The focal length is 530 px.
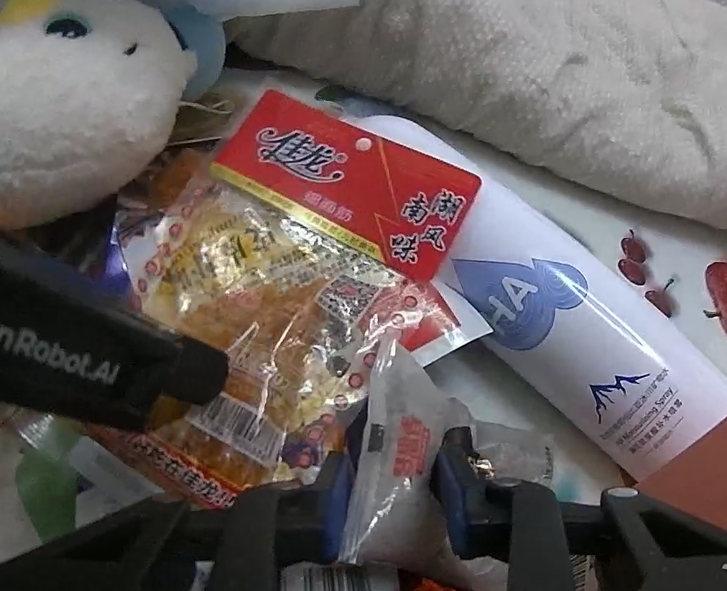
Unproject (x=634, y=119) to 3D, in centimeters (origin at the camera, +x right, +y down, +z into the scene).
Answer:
(16.9, -11.4, 29.3)

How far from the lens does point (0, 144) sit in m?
0.167

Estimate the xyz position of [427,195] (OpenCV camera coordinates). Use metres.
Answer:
(0.025, -0.039, 0.205)

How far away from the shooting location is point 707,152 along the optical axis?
0.931 ft

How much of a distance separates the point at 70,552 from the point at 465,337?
0.483 ft

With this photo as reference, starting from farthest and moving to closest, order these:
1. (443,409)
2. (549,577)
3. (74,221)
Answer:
(74,221) > (443,409) > (549,577)

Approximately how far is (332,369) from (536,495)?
0.099 meters

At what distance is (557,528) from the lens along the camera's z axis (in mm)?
75

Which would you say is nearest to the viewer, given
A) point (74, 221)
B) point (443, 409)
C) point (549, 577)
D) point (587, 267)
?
point (549, 577)

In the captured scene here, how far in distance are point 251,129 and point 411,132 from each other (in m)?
0.071

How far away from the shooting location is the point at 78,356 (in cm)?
9.9

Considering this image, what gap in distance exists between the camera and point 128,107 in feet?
0.637

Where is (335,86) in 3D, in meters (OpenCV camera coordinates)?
(-0.020, -0.142, 0.343)

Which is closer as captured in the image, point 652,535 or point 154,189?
point 652,535

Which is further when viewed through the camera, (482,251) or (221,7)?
(221,7)

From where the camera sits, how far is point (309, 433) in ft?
0.553

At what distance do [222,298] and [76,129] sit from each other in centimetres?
9.2

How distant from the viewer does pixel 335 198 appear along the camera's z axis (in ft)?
0.666

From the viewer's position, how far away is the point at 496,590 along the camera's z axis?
13.2 cm

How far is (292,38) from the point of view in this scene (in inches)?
12.24

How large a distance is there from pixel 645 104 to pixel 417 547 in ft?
1.035

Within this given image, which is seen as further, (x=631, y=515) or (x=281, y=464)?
(x=281, y=464)

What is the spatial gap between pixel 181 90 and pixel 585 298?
19.7cm
